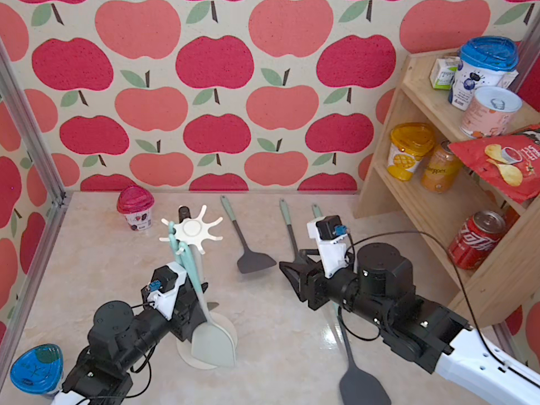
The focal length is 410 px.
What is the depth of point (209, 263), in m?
1.085
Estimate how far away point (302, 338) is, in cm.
94.7
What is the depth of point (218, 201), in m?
1.219
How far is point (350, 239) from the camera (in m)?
0.605
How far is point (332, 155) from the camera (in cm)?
118.6
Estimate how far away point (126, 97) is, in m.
1.031
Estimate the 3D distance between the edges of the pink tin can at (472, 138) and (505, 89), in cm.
10.0
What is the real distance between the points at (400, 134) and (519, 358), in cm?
59.7
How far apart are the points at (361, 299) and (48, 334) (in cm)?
72.2
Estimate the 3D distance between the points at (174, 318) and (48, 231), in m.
0.718
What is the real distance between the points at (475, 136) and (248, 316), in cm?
59.6
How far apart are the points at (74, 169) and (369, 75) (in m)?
0.851
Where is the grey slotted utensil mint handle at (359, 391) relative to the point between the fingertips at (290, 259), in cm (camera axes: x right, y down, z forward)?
17.1, 29.7, 14.8
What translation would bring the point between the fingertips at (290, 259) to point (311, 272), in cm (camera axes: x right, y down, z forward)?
2.0, 1.5, -8.6
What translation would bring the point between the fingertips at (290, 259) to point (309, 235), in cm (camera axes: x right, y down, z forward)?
1.6, -4.4, -9.1
